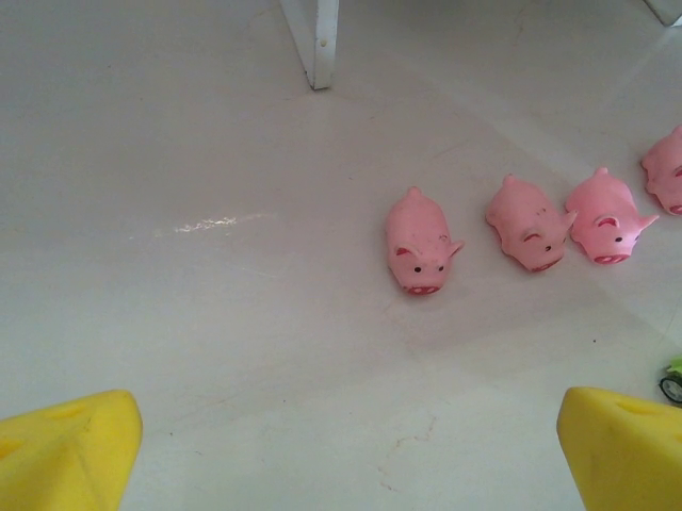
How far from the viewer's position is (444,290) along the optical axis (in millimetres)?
213

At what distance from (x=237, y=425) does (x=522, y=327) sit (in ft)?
0.471

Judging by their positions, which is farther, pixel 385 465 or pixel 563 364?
pixel 563 364

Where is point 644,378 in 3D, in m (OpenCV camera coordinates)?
(0.150, 0.061, 0.206)

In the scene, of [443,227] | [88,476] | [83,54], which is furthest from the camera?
[83,54]

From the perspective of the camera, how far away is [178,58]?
25.4cm

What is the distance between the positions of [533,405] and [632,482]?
13.4cm

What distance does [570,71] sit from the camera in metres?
0.286

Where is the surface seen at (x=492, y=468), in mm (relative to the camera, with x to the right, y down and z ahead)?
(66, 94, 182)

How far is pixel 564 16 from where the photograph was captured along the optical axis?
0.309 m

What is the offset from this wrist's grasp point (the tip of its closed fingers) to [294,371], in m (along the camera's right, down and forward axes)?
(-0.023, 0.018, 0.096)

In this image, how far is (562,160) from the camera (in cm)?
25.4

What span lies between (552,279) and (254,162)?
0.567 feet

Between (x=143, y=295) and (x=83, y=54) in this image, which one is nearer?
(x=143, y=295)

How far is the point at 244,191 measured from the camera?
0.731 feet

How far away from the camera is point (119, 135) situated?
0.228 meters

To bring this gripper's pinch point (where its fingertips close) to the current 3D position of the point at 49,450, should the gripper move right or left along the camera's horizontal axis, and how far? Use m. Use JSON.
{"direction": "left", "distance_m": 0.049}

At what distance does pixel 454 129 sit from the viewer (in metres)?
0.255

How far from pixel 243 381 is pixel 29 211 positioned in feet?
0.451

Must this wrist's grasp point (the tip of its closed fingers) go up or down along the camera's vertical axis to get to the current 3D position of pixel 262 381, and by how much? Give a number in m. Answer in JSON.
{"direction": "down", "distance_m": 0.022}

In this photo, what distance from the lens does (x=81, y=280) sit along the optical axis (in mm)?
195

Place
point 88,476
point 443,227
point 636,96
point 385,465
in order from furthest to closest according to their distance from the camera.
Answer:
point 636,96 > point 443,227 > point 385,465 > point 88,476

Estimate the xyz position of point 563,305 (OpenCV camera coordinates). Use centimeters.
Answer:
(11.5, 2.6, 21.7)

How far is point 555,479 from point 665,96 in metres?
0.267

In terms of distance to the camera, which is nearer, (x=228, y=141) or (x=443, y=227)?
(x=443, y=227)

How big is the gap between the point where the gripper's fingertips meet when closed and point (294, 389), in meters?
0.099

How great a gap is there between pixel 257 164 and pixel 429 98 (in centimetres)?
11.7
